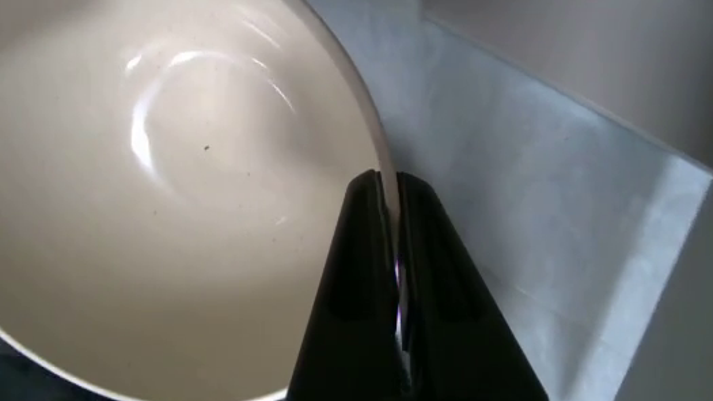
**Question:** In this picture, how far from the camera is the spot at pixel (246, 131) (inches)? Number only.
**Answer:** 6.8

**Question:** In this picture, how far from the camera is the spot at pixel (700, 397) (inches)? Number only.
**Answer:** 16.2

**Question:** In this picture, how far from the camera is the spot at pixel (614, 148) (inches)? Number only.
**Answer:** 24.2

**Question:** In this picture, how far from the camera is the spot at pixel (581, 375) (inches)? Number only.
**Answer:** 25.5

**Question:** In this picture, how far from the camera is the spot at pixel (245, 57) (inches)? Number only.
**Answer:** 6.2

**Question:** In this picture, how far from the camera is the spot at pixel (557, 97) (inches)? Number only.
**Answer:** 24.5

